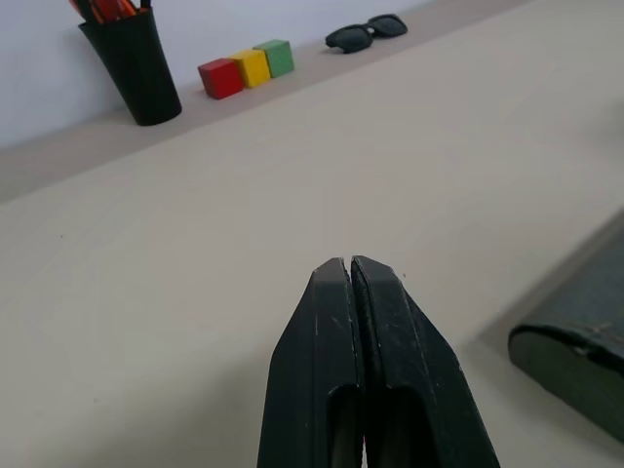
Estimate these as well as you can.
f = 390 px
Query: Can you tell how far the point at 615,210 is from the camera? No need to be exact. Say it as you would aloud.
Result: twenty centimetres
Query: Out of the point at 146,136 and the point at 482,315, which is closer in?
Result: the point at 482,315
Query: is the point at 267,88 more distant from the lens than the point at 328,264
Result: yes
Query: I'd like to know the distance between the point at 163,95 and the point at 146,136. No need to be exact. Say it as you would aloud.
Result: six centimetres
